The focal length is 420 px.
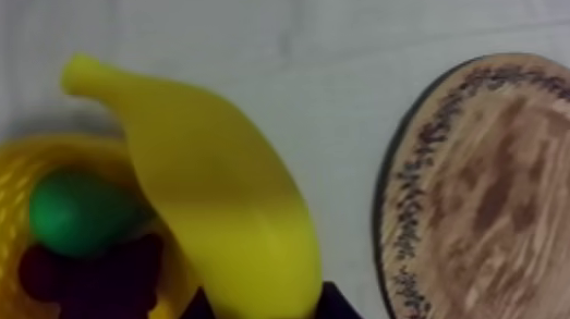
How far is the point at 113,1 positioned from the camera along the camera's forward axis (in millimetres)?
330

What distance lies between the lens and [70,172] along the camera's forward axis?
0.869 ft

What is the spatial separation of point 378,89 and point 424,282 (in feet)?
0.531

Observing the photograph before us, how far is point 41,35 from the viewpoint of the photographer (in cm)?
32.6

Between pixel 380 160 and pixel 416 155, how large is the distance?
0.110 ft

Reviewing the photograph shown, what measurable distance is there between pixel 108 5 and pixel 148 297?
9.76 inches

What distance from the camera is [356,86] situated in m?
0.343

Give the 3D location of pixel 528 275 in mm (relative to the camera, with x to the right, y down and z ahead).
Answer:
(221, 104, 324)

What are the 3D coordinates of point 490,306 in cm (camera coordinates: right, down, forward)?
(18.0, 12.6, 31.8)

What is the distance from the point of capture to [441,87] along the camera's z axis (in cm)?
32.3

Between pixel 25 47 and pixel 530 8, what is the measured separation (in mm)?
489

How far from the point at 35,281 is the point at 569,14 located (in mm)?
557

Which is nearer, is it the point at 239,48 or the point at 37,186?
the point at 37,186

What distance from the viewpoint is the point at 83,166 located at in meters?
0.267

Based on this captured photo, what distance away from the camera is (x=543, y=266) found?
32.6cm

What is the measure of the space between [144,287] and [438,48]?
312 mm

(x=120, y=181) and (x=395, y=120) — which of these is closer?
(x=120, y=181)

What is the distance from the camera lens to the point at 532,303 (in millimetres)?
322

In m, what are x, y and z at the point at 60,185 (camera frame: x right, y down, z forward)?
(-0.152, 0.018, 0.258)

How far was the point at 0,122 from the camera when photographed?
32.3cm

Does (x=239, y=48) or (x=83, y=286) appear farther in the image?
(x=239, y=48)
